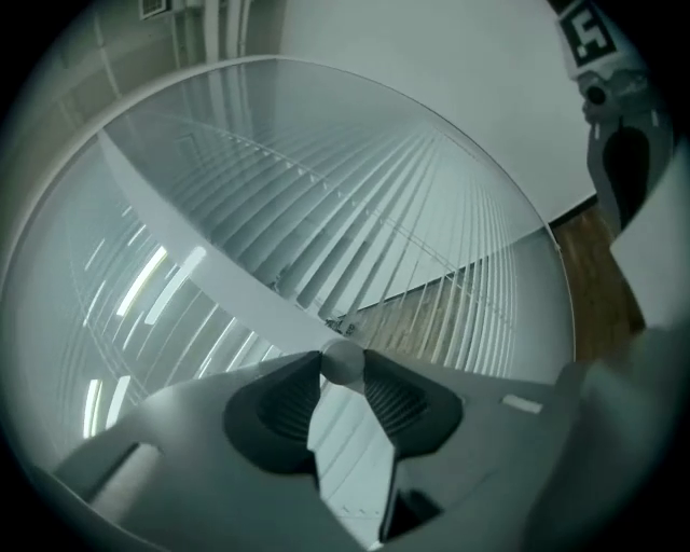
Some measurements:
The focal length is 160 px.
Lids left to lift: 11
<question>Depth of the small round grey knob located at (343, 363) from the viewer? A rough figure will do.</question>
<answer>0.10 m</answer>
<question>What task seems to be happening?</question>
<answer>The gripper seems to be grasping a small round knob on a clear, shiny lid or cover.</answer>
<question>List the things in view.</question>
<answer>Gripper fingers, round grey knob, clear glossy surface, white slats, light reflections, wood floor, pale wall, device with a square black-and-white marker</answer>
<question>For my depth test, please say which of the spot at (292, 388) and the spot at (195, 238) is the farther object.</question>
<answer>The spot at (195, 238)</answer>
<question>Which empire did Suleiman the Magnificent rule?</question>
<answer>The Ottoman Empire</answer>
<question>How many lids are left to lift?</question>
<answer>There are 11 lids left to lift.</answer>
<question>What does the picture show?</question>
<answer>A fisheye view of a gripper with dark ribbed fingers holding a small round grey knob on a glossy, see-through surface with white slats behind it, with a wood floor and another device with a square marker at the right.</answer>
